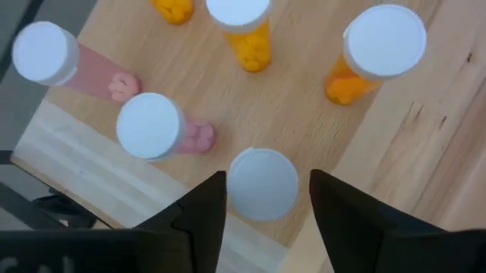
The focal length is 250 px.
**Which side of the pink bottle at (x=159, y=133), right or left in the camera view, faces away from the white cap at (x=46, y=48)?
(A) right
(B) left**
(A) right

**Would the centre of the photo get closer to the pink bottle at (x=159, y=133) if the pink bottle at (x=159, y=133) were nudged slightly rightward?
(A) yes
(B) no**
(A) yes

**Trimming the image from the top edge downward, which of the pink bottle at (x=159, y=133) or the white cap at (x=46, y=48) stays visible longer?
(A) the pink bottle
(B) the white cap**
(A) the pink bottle

